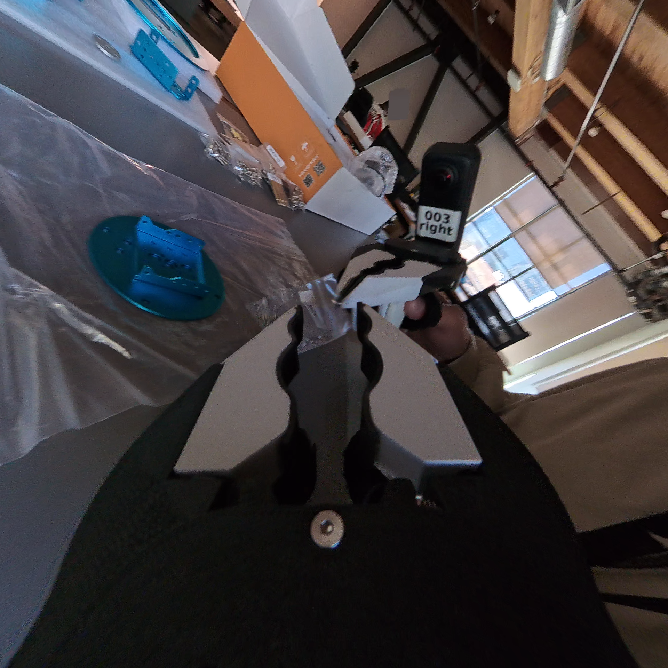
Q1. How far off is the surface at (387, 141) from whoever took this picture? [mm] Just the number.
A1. 2099

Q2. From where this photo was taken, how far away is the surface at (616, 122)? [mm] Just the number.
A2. 3457

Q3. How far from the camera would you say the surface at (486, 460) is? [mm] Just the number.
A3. 65

